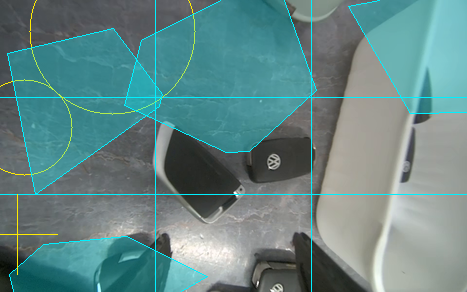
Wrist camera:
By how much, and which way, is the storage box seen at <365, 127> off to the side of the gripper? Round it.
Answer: 10 centimeters to the right.
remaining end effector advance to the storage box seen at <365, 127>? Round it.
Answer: 6 centimeters.
